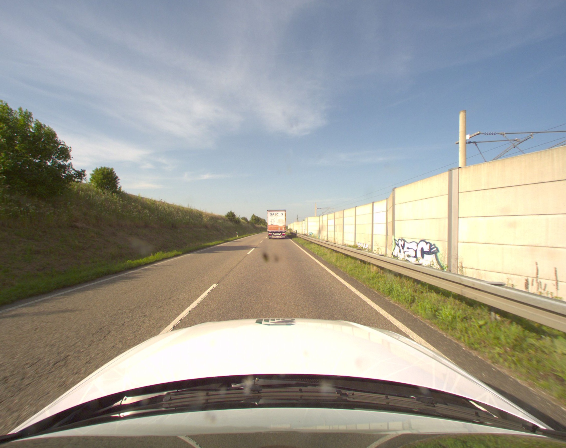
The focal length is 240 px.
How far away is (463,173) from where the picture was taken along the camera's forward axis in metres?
10.2

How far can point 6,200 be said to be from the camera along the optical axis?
10.1m

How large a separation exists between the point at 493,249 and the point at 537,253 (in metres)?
1.16

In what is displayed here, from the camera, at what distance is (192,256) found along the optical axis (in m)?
13.8

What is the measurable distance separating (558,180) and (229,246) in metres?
19.0

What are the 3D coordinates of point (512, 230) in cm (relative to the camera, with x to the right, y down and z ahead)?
(787, 21, 873)

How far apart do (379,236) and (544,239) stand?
14034 millimetres

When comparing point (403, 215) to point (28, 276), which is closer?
point (28, 276)

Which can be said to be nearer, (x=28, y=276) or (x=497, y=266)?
(x=28, y=276)

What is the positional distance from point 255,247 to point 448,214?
1333 cm

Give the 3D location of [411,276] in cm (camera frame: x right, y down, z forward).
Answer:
(281, 114, 545)

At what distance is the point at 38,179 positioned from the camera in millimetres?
11642

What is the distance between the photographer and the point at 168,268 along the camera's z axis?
9403mm

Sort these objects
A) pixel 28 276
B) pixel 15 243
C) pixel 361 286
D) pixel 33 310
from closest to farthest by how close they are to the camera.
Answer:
pixel 33 310
pixel 361 286
pixel 28 276
pixel 15 243

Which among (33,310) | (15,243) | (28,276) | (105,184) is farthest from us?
(105,184)

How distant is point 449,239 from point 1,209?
62.4 ft

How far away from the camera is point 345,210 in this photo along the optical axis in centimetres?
3295

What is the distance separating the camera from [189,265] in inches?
403

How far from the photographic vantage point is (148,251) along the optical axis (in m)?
16.0

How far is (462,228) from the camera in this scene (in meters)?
10.1

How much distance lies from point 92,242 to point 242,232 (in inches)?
2042

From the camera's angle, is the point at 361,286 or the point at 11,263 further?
the point at 11,263

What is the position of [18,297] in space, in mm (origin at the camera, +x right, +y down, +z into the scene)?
(-5848, 1594, 5042)
